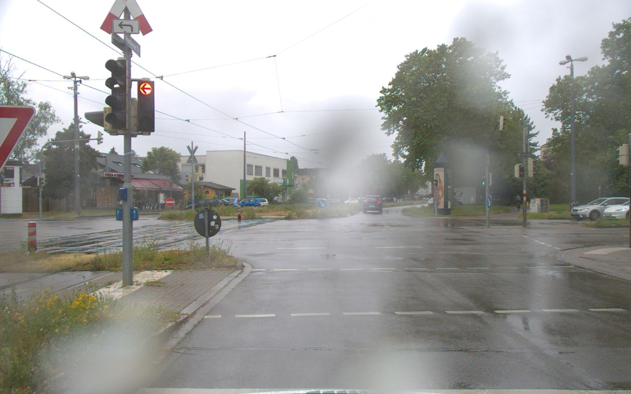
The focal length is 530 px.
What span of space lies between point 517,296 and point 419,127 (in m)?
43.6

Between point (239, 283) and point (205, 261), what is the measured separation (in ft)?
6.81

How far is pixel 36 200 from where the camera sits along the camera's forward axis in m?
52.3

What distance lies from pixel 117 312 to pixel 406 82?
47.6 m

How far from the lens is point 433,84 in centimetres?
5141

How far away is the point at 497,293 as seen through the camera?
833 centimetres

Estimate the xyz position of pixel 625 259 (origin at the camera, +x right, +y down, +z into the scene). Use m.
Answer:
(7.29, 1.49, 12.68)

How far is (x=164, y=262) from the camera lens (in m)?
11.0

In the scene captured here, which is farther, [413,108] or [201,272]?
[413,108]

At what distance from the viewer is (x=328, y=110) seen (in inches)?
1407

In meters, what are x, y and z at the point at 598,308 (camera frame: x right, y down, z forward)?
(3.83, 1.51, 7.32)

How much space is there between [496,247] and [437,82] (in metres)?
36.6

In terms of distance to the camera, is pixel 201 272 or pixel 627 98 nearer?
pixel 201 272

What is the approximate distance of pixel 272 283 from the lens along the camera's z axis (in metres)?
9.26

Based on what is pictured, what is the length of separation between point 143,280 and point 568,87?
39151mm

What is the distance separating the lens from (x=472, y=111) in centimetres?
4786

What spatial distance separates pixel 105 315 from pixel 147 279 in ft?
12.7

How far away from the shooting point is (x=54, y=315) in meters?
4.54

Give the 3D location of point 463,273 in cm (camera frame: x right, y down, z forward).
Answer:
(283, 152, 1054)

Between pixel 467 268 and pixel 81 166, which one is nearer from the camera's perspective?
pixel 467 268

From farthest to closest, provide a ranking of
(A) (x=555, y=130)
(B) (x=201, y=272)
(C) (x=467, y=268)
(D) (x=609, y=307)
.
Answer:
(A) (x=555, y=130)
(C) (x=467, y=268)
(B) (x=201, y=272)
(D) (x=609, y=307)

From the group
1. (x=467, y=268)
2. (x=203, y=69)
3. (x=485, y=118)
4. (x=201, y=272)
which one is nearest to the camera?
(x=203, y=69)

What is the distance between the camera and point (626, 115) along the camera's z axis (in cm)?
4132
